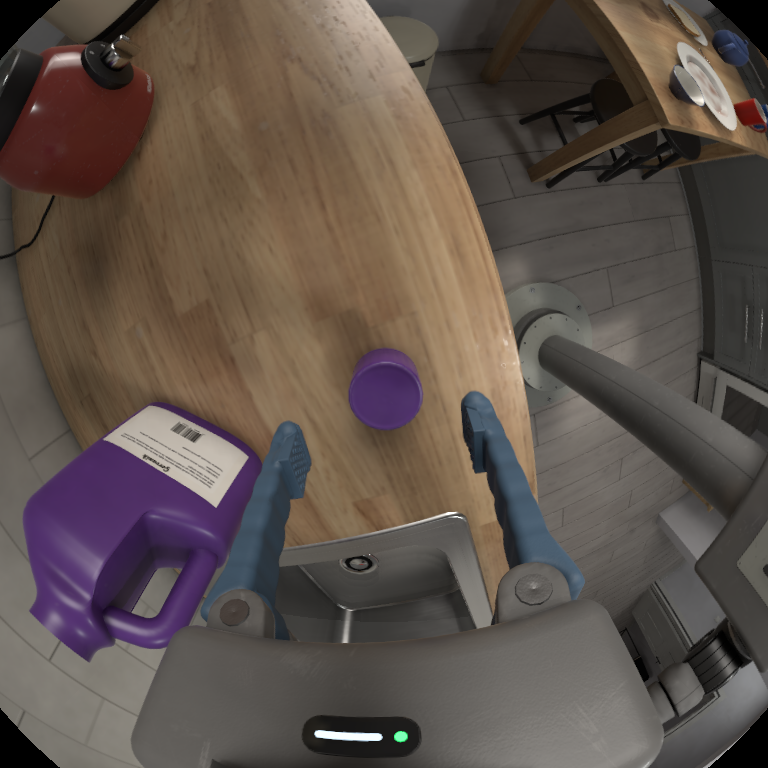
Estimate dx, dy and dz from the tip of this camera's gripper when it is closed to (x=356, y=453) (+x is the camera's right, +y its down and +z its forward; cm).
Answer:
(-2.6, 3.9, 11.5)

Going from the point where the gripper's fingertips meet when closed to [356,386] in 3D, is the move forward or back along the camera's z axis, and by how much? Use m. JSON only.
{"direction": "forward", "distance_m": 0.048}

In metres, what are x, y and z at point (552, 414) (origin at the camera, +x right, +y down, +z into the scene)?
(0.804, 0.146, 1.288)

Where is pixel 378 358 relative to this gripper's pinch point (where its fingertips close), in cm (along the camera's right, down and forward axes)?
(-0.3, -4.7, 5.1)

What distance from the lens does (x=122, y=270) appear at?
0.220m

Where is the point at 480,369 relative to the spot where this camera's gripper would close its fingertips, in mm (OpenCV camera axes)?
(86, -41, 85)

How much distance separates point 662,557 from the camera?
1954mm

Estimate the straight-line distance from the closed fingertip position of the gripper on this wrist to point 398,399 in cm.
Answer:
5.6

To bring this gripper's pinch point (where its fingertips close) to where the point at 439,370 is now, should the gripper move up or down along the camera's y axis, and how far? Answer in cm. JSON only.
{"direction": "up", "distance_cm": 4.0}

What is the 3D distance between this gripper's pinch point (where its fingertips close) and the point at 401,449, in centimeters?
12.0

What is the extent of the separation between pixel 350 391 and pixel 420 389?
52 millimetres

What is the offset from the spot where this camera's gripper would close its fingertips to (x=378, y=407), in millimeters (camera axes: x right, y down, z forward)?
(-4, -11, 54)

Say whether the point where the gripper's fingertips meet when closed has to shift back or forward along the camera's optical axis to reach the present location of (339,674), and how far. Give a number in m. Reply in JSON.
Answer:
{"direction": "back", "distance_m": 0.139}

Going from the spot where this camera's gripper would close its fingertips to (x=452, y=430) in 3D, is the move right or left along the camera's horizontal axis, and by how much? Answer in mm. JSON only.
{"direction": "right", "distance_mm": 66}

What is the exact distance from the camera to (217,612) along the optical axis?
57 mm

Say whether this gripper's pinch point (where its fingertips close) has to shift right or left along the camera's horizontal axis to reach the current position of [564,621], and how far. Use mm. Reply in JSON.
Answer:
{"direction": "right", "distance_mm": 34}

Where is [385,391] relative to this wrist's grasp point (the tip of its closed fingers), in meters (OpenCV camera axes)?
(0.002, -0.023, 0.049)

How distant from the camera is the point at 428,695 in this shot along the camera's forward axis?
0.099ft

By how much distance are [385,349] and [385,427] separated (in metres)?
0.064

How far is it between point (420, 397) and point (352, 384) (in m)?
0.052
